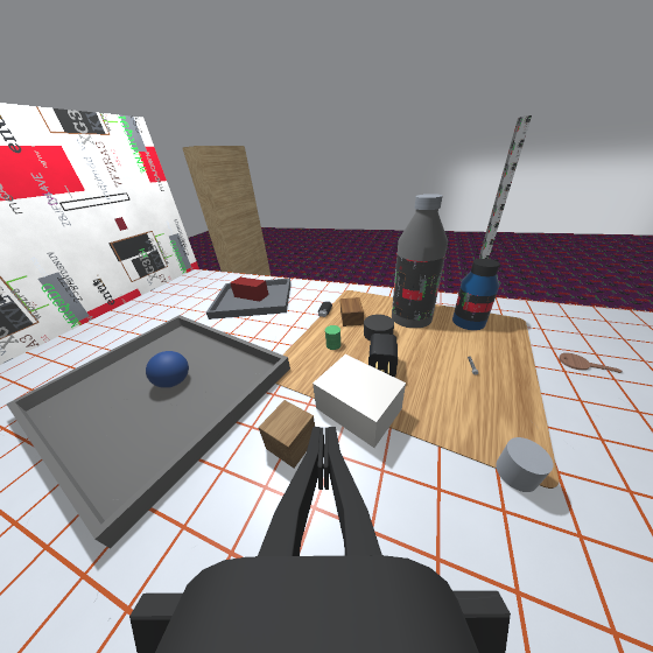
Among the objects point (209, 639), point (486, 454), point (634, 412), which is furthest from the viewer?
point (634, 412)

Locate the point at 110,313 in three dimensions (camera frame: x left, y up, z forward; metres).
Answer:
(0.415, 0.026, 0.480)

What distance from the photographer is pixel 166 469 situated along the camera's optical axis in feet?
0.66

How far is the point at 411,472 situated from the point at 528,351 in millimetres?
230

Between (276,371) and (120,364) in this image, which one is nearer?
(276,371)

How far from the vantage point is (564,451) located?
0.21 meters

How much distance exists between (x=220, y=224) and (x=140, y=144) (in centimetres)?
124.0

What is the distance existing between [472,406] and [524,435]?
1.75 inches

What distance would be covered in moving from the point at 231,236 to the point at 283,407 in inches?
70.59

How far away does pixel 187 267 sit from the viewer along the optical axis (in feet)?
2.08

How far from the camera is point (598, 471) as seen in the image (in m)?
0.20

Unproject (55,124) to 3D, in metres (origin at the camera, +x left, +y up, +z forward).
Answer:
(0.414, 0.309, 0.383)

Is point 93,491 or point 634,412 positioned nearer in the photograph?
point 93,491

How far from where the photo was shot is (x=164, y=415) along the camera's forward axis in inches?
10.46

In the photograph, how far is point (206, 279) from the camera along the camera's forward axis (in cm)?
59.1

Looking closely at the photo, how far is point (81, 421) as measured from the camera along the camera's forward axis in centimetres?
26.7

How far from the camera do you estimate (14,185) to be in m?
0.35
